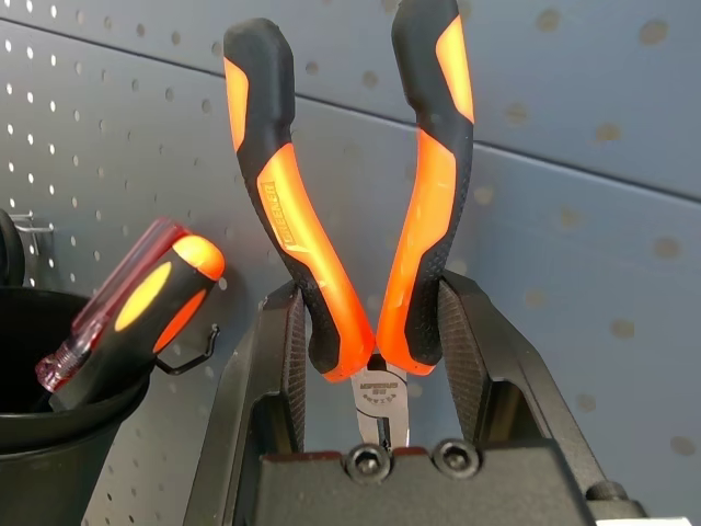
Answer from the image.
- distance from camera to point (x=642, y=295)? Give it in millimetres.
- roughly 125 mm
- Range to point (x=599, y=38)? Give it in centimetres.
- roughly 12.2 cm
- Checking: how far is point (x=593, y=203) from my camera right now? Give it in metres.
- roughly 0.128 m
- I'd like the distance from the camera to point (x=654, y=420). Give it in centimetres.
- roughly 12.8 cm
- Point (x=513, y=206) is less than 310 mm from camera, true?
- yes
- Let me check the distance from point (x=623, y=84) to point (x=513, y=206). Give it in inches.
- roughly 1.7 in
